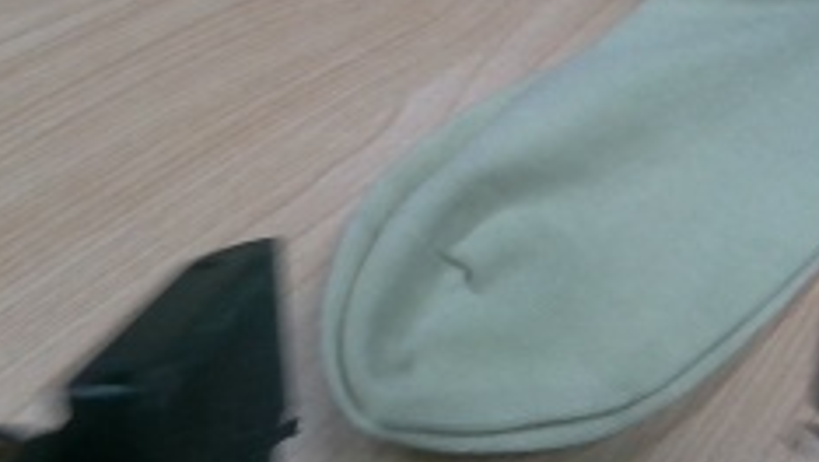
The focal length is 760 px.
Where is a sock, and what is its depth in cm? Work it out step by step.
Pixel: (603, 225)
Edges: (562, 69), (775, 314)
Apparent size = sqrt((775 - 562)^2 + (314 - 69)^2) = 325 px
Physical size: about 7.1 cm
Distance from the camera = focal length * physical size / apparent size = 760 * 7.1 / 325 = 16.6 cm
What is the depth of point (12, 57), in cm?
18.3
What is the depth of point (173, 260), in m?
0.155
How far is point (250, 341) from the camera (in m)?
0.079
